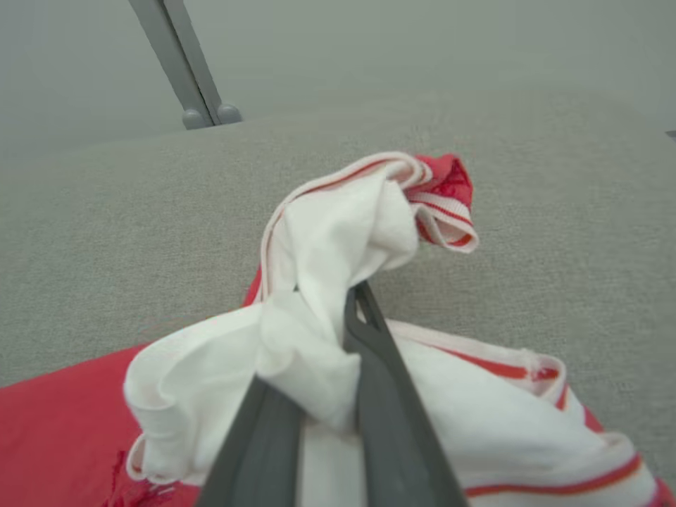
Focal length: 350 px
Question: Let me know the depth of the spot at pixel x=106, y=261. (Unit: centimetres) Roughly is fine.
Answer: 25 centimetres

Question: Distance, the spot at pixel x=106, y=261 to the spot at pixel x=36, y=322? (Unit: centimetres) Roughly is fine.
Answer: 6 centimetres

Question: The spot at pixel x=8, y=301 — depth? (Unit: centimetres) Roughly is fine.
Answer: 24 centimetres

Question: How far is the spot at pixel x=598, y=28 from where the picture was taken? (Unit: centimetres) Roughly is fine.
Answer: 56 centimetres

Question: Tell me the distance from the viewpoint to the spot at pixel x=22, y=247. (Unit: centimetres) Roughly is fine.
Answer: 27 centimetres

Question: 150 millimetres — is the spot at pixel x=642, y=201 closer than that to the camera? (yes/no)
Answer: no

